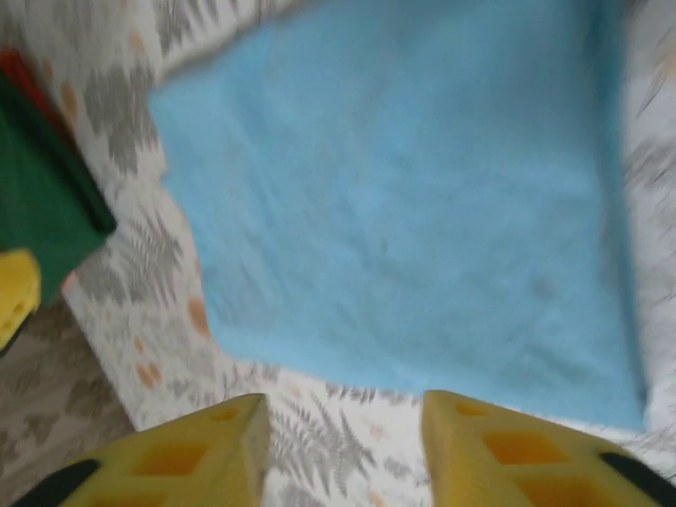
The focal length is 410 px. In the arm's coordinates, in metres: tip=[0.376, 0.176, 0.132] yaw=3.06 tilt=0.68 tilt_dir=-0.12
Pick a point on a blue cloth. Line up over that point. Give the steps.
Blue cloth: at (412, 201)
Where the gripper would land: (497, 262)
Gap right in the picture ≈ -0.043 m
Gap up in the picture ≈ 0.018 m
Picture right, in the arm's axes = (cos(yaw), sin(yaw)) = (cos(3.06), sin(3.06)) = (-0.997, 0.082)
Picture up, in the arm's axes = (-sin(yaw), cos(yaw)) = (-0.082, -0.997)
Move = gap right * picture right + gap up * picture up = -0.043 * (-0.997, 0.082) + 0.018 * (-0.082, -0.997) = (0.041, -0.021) m
Target = tip + move = (0.376, 0.176) + (0.041, -0.021) = (0.417, 0.155) m
Distance to move = sqrt(0.041^2 + (-0.021)^2) = 0.046 m
Lined up before the move (within 0.02 m)? 0.046 >= 0.02, so no
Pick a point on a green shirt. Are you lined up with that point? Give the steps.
Green shirt: at (42, 201)
Where the gripper would land: (497, 262)
Gap right in the picture ≈ -0.425 m
Gap up in the picture ≈ -0.039 m (measured in the arm's xy plane; from this camera angle, the point appears above the landing spot)
Picture right, in the arm's axes = (cos(yaw), sin(yaw)) = (cos(3.06), sin(3.06)) = (-0.997, 0.082)
Picture up, in the arm's axes = (-sin(yaw), cos(yaw)) = (-0.082, -0.997)
Move = gap right * picture right + gap up * picture up = -0.425 * (-0.997, 0.082) + (-0.039) * (-0.082, -0.997) = (0.427, 0.004) m
Target = tip + move = (0.376, 0.176) + (0.427, 0.004) = (0.803, 0.180) m
Distance to move = sqrt(0.427^2 + 0.004^2) = 0.427 m
Lined up (within 0.02 m)? 0.427 >= 0.02, so no
